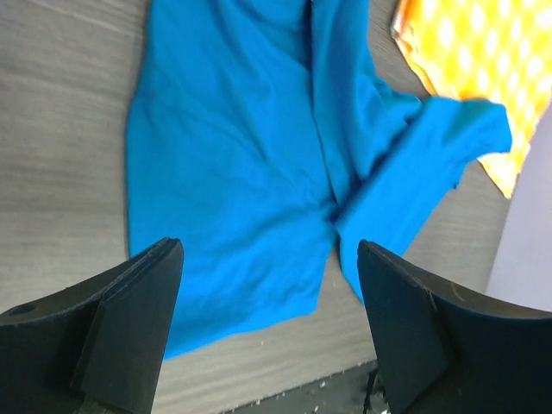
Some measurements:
Q1. Which side, left or right, should the arm veer to deliberately nudge the orange-and-white checked cloth at (468, 47)?
(A) left
(B) right
A1. B

Q2. In a left-to-right mirrored copy of this picture, which half holds the part of the orange-and-white checked cloth at (468, 47): right or left?
(A) left
(B) right
A2. A

